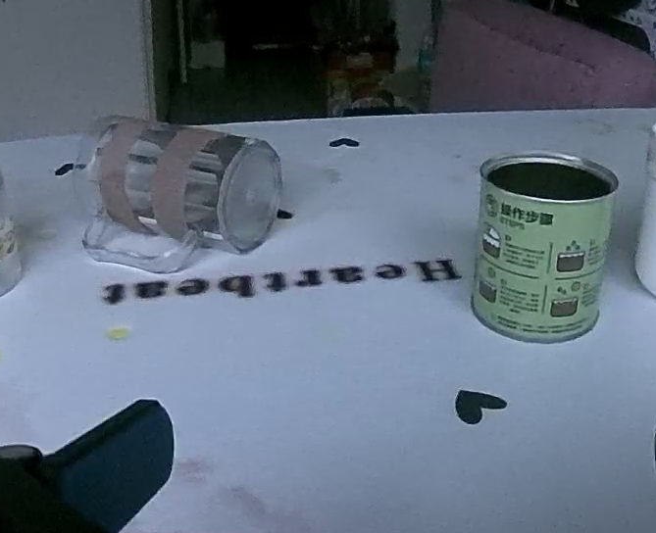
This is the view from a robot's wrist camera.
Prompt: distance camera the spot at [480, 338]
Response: 37.1cm.

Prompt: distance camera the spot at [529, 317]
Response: 36.0cm.

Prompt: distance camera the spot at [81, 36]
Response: 262.2cm.

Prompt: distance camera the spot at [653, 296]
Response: 39.9cm.

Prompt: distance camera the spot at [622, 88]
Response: 92.2cm.

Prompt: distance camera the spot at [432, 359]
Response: 35.6cm.

